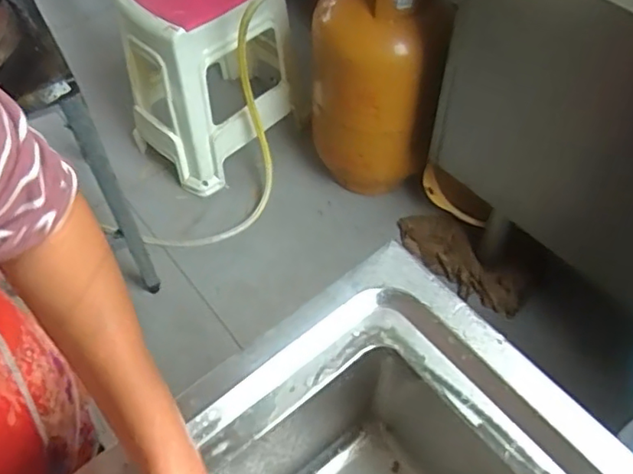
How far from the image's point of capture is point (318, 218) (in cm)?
155.6

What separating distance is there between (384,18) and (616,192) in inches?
21.59

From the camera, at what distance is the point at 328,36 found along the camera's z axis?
1314 mm

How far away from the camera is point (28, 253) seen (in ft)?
1.316

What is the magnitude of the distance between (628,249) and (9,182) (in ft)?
3.328

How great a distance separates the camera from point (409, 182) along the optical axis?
145.9 cm

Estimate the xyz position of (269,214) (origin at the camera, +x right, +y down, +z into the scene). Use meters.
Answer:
(-0.125, -0.062, 1.575)

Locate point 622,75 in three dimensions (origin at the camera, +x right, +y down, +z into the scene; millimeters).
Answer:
(469, -249, 905)

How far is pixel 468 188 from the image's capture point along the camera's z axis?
1.301 meters

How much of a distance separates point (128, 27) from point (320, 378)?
1.131 meters

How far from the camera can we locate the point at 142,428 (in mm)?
378

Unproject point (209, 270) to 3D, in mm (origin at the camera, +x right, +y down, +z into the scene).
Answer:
(-265, 80, 1487)

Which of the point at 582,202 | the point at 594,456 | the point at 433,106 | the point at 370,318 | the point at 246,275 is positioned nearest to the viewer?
the point at 594,456

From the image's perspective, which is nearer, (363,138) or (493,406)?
(493,406)

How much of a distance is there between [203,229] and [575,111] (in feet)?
3.187

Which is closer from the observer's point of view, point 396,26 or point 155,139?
point 396,26

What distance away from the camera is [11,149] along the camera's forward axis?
0.347 meters

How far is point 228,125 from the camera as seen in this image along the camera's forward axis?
4.931 feet

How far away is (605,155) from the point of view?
40.56 inches

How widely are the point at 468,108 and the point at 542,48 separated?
0.229m

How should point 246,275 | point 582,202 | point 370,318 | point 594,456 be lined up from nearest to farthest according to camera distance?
1. point 594,456
2. point 370,318
3. point 582,202
4. point 246,275

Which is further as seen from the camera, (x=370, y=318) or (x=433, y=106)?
(x=433, y=106)

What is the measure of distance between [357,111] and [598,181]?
1.737ft
